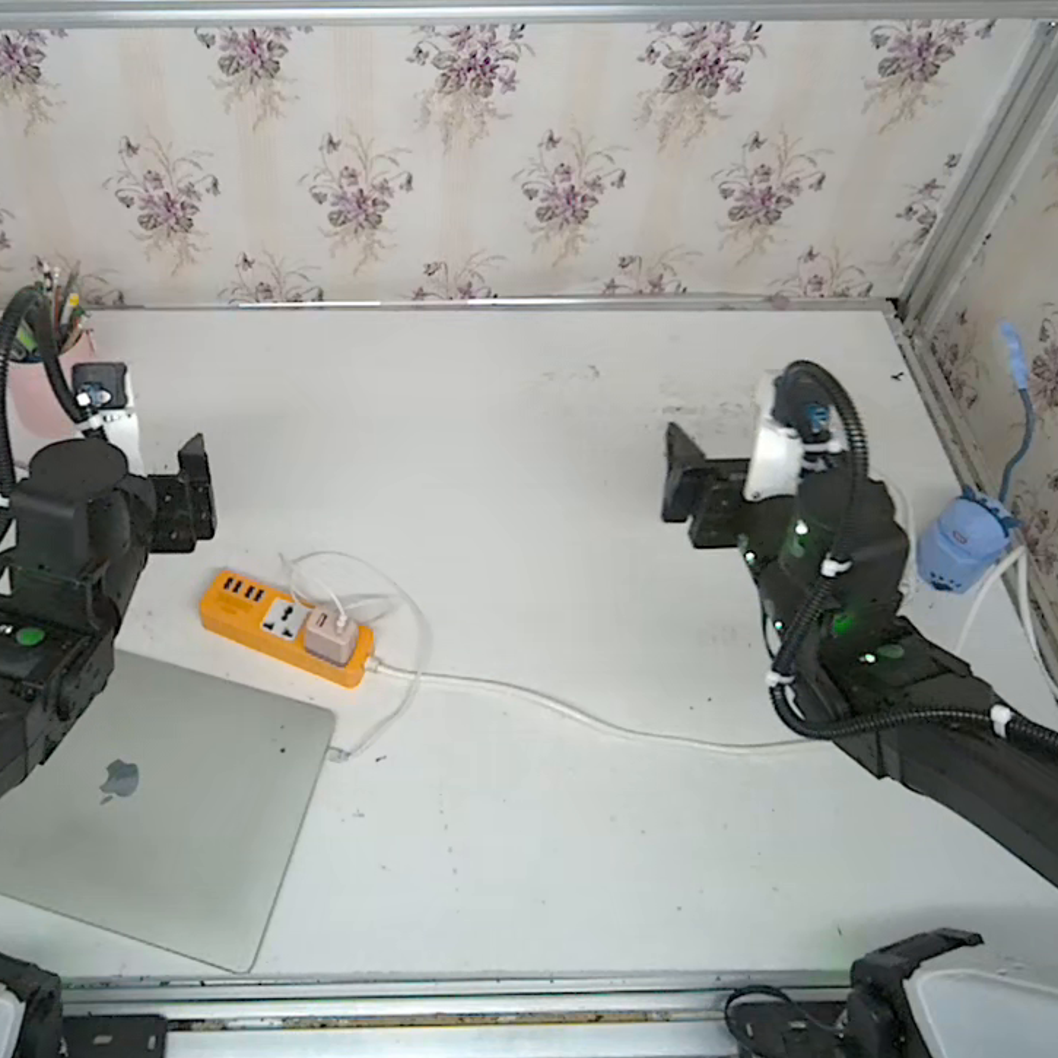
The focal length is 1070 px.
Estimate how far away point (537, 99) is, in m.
1.074
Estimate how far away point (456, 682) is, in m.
0.922
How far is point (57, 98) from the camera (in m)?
1.059
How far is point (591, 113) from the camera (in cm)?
109.3
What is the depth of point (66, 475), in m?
0.611
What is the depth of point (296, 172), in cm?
113.7
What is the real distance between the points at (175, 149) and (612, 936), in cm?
83.3
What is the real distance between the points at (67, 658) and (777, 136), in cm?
89.4
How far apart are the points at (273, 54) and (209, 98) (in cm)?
7.9
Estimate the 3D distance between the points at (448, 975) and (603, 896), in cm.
13.2
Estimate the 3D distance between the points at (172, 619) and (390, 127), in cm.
53.6
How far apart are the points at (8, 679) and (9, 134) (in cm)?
68.7
